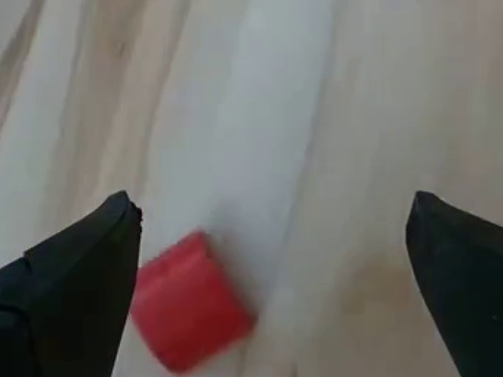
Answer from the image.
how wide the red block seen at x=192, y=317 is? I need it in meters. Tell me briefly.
The span of the red block seen at x=192, y=317 from edge to edge is 0.03 meters.
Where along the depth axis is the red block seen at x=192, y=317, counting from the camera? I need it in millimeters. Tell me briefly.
The red block seen at x=192, y=317 is at a depth of 139 millimeters.
